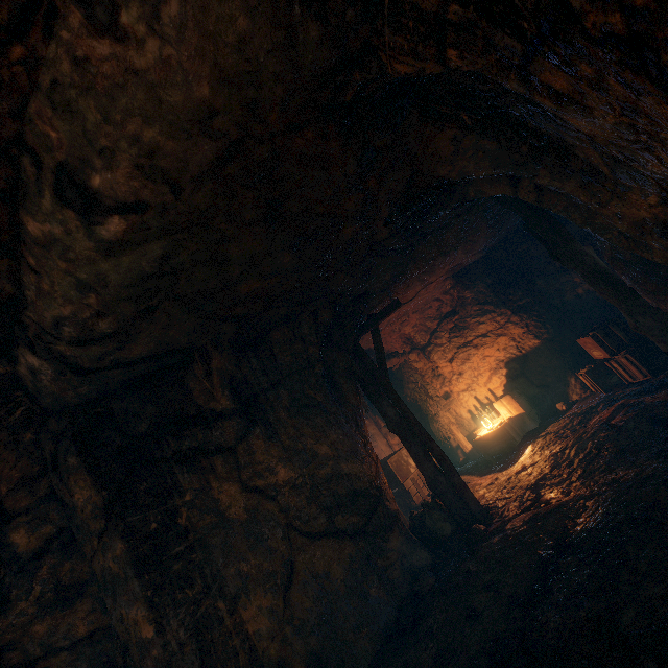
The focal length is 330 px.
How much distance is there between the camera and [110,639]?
386 centimetres

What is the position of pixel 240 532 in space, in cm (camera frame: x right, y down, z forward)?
(-115, 245, 411)

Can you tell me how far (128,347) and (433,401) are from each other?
8923mm

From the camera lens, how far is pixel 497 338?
984cm

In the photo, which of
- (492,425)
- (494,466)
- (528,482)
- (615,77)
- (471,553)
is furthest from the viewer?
(492,425)

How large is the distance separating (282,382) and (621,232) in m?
5.17

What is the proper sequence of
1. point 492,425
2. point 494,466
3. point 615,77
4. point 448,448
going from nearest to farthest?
1. point 615,77
2. point 494,466
3. point 492,425
4. point 448,448

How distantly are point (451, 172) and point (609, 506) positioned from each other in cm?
431

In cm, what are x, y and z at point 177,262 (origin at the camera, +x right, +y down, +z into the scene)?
(-150, -69, 321)

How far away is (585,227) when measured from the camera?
433cm

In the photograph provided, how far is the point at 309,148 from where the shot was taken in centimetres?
303

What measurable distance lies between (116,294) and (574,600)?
198 inches

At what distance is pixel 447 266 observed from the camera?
8445 millimetres

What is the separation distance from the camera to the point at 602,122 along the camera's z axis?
1882 millimetres

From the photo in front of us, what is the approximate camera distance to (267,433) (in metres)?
5.14

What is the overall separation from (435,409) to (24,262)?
33.7 ft

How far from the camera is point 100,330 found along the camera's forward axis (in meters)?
3.36

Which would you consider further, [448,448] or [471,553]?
[448,448]

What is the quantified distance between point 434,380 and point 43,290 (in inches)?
405

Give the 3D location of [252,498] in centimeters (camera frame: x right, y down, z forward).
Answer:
(-110, 221, 448)

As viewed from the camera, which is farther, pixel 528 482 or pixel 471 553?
pixel 528 482

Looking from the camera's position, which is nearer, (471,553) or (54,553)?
(54,553)

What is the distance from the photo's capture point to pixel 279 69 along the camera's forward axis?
7.35ft
